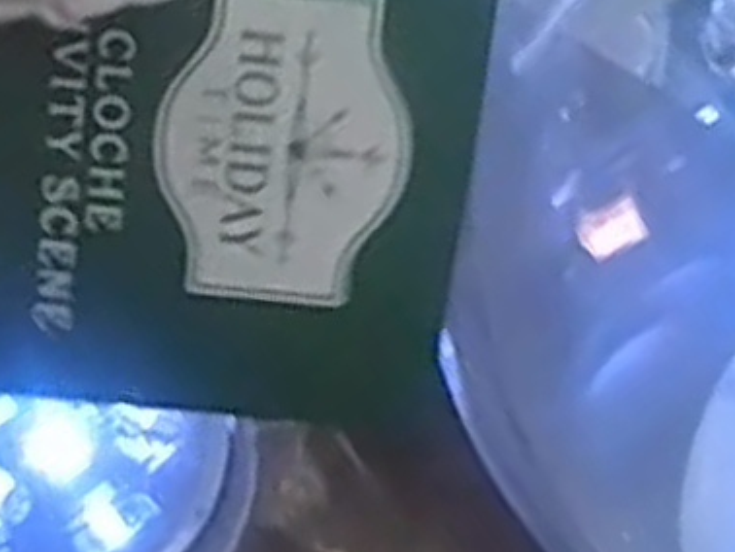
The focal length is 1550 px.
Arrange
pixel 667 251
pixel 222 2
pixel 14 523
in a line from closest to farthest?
pixel 222 2, pixel 667 251, pixel 14 523

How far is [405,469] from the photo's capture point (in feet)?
2.094

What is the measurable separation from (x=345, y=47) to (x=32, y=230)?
38 mm

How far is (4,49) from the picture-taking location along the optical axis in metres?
0.156

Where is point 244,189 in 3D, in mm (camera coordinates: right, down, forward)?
(-13, -9, 164)

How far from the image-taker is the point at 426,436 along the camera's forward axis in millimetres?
634

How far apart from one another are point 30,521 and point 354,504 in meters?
0.130

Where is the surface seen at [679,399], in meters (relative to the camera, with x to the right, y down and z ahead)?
(0.060, 0.024, 0.298)

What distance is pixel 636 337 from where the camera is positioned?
302 millimetres

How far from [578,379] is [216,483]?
345mm

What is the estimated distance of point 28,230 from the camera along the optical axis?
16.5cm

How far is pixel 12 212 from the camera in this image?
0.164 metres

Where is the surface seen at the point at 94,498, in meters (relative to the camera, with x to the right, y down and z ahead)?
(-0.109, 0.088, 0.624)

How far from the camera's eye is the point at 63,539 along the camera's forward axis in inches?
24.45

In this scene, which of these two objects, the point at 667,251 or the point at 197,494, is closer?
the point at 667,251

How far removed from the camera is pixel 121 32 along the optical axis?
0.157 meters

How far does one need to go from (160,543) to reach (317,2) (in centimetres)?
49.3

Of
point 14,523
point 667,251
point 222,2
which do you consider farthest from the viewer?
point 14,523

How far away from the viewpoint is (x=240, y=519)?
633 millimetres

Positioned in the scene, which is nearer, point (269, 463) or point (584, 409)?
point (584, 409)

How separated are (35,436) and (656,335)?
385 mm

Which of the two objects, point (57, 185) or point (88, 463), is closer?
point (57, 185)
